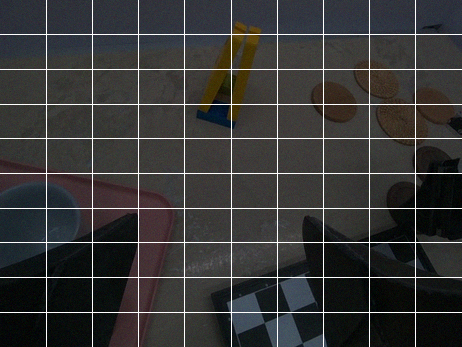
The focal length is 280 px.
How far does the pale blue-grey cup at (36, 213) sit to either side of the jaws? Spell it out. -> Left by eight inches.
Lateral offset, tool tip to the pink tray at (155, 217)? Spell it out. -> Left by four inches.
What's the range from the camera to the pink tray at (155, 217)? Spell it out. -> Fifteen inches.
